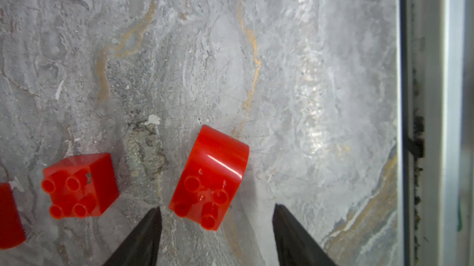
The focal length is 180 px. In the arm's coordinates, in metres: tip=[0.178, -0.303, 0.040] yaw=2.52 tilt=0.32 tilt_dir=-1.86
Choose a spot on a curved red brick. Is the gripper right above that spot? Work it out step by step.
Curved red brick: pixel (209, 178)
Spot straight below the gripper: (217, 214)
Gap right in the picture ≈ -0.003 m
Gap up in the picture ≈ 0.018 m
Picture right, in the arm's axes = (cos(yaw), sin(yaw)) = (cos(2.52), sin(2.52)) = (-0.813, 0.582)
Picture up, in the arm's axes = (-sin(yaw), cos(yaw)) = (-0.582, -0.813)
Move = gap right × picture right + gap up × picture up = -0.003 × (-0.813, 0.582) + 0.018 × (-0.582, -0.813) = (-0.008, -0.016) m
New position = tip + move = (0.178, -0.303) + (-0.008, -0.016) = (0.170, -0.319) m
Length of the move = √((-0.008)² + (-0.016)²) = 0.018 m
Lined up (within 0.02 m)? 0.018 < 0.02, so yes
